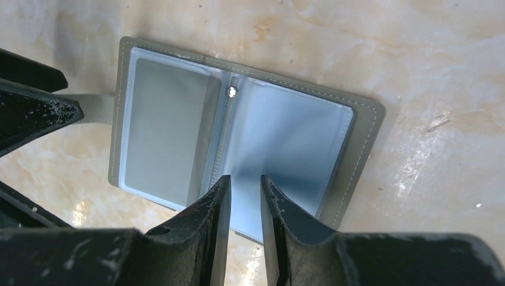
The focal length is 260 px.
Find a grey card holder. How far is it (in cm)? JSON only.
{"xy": [216, 118], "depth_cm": 15.5}
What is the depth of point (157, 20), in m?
0.16
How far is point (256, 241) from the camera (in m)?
0.17
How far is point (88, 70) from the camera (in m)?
0.19
